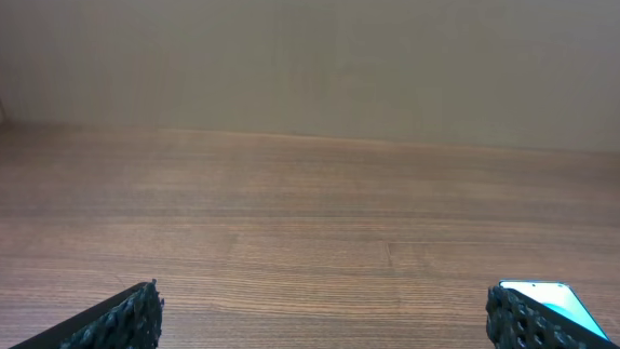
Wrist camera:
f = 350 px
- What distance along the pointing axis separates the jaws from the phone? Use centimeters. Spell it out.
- seventeen centimetres
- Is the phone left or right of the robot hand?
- right
